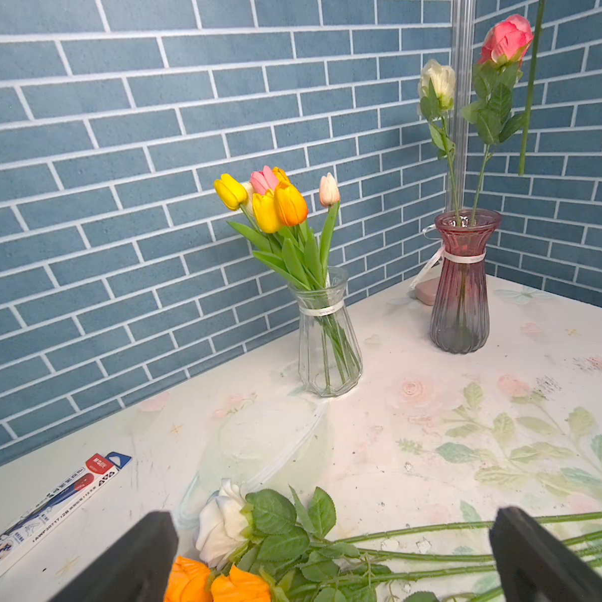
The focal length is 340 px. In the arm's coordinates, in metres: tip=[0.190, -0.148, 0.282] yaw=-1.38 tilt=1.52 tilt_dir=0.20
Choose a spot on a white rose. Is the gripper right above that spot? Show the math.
White rose: pixel (224, 525)
Spot straight below the gripper: below the picture
Gap right in the picture ≈ -0.128 m
Gap up in the picture ≈ 0.134 m
Picture right, in the arm's axes = (cos(yaw), sin(yaw)) = (cos(-1.38), sin(-1.38)) = (0.190, -0.982)
Picture up, in the arm's axes = (-sin(yaw), cos(yaw)) = (0.982, 0.190)
Move = gap right × picture right + gap up × picture up = -0.128 × (0.190, -0.982) + 0.134 × (0.982, 0.190) = (0.107, 0.151) m
New position = tip + move = (0.190, -0.148) + (0.107, 0.151) = (0.297, 0.003) m
Distance to move = √(0.107² + 0.151²) = 0.185 m
Lined up (within 0.02 m)? 0.185 ≥ 0.02, so no
